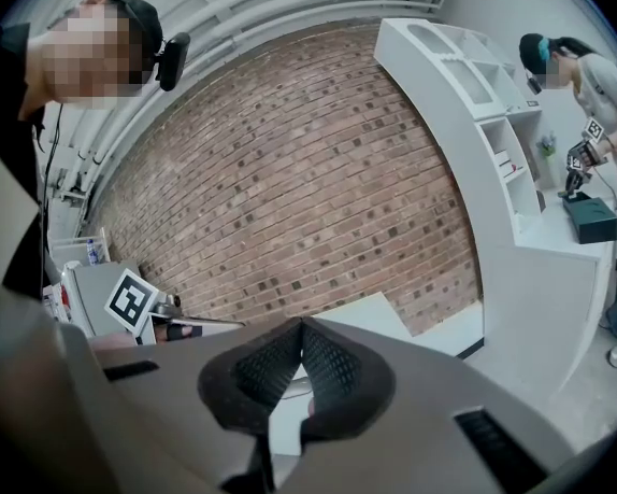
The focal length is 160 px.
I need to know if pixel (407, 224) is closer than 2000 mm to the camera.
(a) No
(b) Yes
(b) Yes

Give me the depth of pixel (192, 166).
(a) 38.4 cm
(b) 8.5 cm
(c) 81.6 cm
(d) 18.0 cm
(c) 81.6 cm

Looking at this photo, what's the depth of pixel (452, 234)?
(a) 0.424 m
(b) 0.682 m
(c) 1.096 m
(b) 0.682 m

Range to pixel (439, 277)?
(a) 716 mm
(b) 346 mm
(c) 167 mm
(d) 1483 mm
(a) 716 mm

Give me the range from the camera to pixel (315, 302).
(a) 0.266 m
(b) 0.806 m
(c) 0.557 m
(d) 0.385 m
(b) 0.806 m

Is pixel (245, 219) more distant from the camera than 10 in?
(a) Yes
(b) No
(a) Yes

